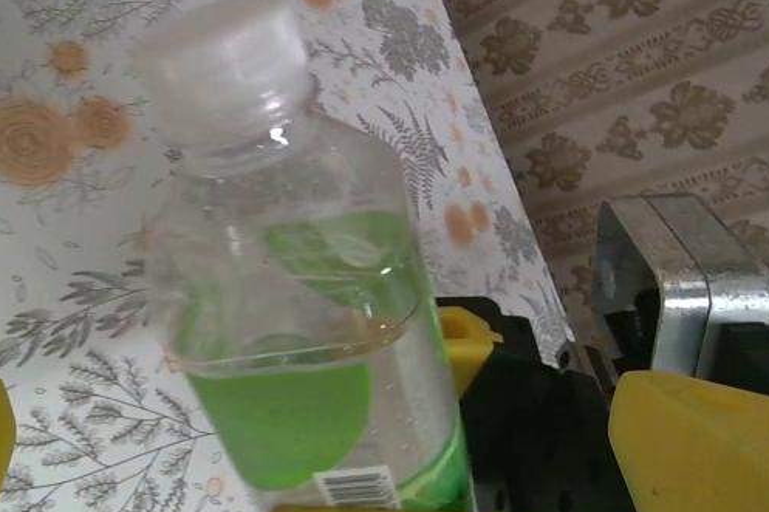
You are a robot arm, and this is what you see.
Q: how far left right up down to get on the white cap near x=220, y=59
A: Aiming the tool tip at the white cap near x=220, y=59 without moving forward requires 1.5 cm left and 4.7 cm up.
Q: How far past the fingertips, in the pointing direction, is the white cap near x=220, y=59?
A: Depth-wise, along the approach, the white cap near x=220, y=59 lies in front of the fingers by 2.9 cm.
